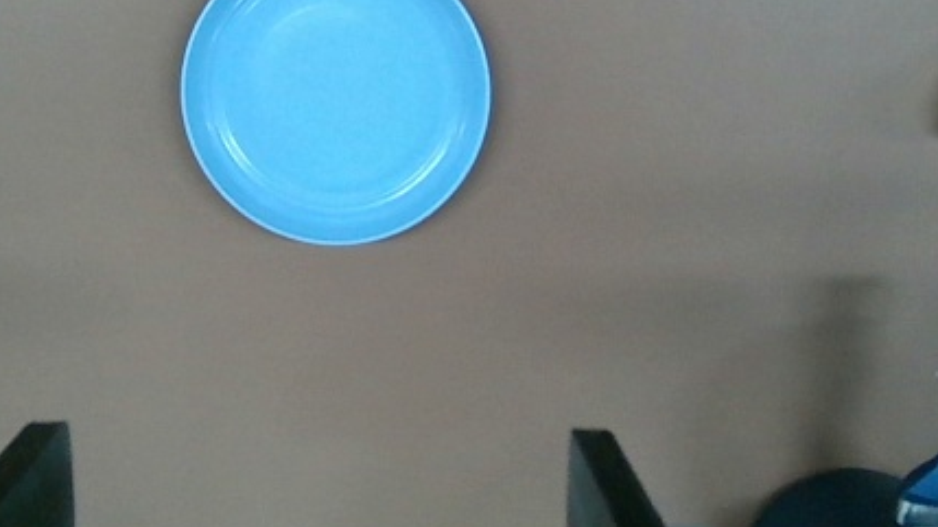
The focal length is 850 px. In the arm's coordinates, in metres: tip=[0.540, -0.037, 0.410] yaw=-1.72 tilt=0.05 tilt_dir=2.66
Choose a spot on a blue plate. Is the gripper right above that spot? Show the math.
Blue plate: at (335, 88)
Going straight down, the gripper lands at: (371, 133)
Error right in the image ≈ -0.024 m
Error up in the image ≈ 0.030 m
Image right, in the arm's axes = (cos(yaw), sin(yaw)) = (cos(-1.72), sin(-1.72)) = (-0.149, -0.989)
Image up, in the arm's axes = (-sin(yaw), cos(yaw)) = (0.989, -0.149)
Move = error right × image right + error up × image up = -0.024 × (-0.149, -0.989) + 0.030 × (0.989, -0.149) = (0.033, 0.019) m
Goal = tip + move = (0.540, -0.037) + (0.033, 0.019) = (0.573, -0.018) m
Length of the move = √(0.033² + 0.019²) = 0.038 m
Lined up (within 0.02 m)? 0.038 ≥ 0.02, so no
